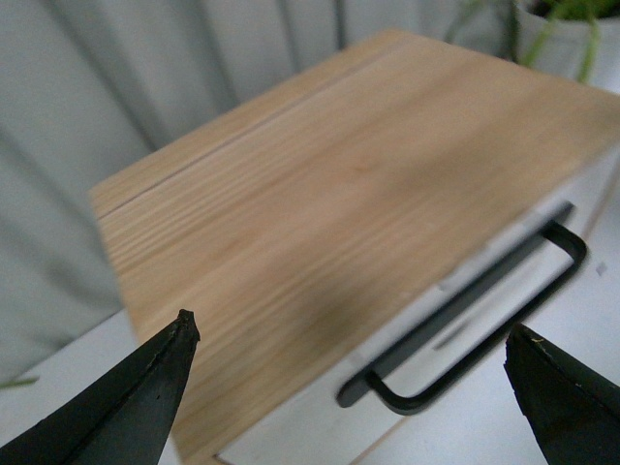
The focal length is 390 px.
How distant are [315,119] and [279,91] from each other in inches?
3.59

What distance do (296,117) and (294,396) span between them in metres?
0.25

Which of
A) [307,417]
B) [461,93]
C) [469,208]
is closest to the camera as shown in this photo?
[307,417]

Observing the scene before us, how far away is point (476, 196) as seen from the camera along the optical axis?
0.24 metres

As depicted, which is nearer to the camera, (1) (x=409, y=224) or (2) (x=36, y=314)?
(1) (x=409, y=224)

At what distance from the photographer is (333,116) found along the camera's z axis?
0.34 metres

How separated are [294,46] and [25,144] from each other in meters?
0.27

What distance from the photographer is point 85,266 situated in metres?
0.43

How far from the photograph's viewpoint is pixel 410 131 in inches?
11.67

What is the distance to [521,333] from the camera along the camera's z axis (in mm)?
94

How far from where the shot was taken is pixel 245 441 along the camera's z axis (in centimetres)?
18.0

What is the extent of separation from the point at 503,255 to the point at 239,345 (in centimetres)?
16.4

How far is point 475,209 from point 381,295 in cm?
8.0

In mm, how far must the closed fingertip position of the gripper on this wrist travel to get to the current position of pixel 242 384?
112

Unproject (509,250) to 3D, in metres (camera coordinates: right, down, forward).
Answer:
(0.122, 0.008, 0.236)

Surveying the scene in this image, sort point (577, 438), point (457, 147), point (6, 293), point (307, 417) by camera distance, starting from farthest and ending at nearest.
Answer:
point (6, 293) > point (457, 147) > point (307, 417) > point (577, 438)

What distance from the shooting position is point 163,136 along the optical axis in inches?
15.36

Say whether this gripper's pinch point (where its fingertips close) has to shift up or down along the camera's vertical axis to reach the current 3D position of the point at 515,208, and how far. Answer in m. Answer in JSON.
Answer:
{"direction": "up", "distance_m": 0.038}

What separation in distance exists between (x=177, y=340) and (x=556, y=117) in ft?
0.94

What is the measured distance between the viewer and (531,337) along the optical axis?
3.56 inches

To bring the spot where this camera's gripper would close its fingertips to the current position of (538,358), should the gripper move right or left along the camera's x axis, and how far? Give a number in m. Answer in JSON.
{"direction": "right", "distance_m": 0.042}

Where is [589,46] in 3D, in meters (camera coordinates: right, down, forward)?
(0.337, -0.231, 0.463)

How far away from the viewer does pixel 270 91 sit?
0.41 meters

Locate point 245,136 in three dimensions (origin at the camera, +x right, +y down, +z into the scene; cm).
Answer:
(-5.9, -9.4, 35.7)

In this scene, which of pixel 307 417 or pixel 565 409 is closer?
pixel 565 409

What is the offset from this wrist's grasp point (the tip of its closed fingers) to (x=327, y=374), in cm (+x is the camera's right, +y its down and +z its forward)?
(0.0, 4.5, 8.6)

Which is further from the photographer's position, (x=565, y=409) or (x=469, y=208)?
(x=469, y=208)
